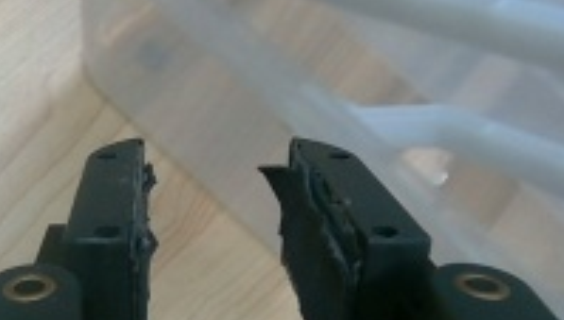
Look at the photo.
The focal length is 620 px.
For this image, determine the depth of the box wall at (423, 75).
The box wall at (423, 75) lies at roughly 27.5 centimeters from the camera.
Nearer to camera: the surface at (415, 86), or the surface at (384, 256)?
In the comparison between the surface at (415, 86) and the surface at (384, 256), the closer to the camera is the surface at (384, 256).
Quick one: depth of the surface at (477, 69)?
The surface at (477, 69) appears at a camera distance of 27.9 centimeters.
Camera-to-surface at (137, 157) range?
Relative to the camera, the surface at (137, 157) sits at a depth of 11.2 centimeters.
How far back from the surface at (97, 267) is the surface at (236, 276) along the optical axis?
The difference in camera distance, the surface at (236, 276) minus the surface at (97, 267), is 14.7 centimeters.
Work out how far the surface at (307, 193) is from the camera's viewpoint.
The camera sees the surface at (307, 193) at a depth of 10.4 centimeters.
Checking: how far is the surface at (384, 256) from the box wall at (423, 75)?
The 3D distance between the surface at (384, 256) and the box wall at (423, 75) comes to 20.1 centimeters.
